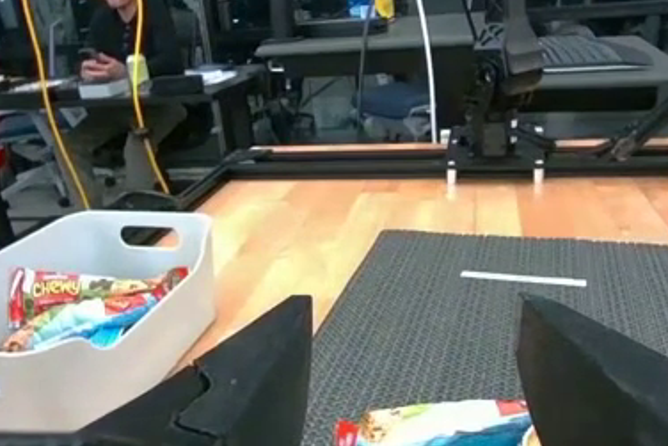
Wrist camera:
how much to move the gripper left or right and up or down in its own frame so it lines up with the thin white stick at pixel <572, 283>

Right by 174 mm; down by 158 mm

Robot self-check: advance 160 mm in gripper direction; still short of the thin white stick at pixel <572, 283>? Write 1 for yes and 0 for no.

1

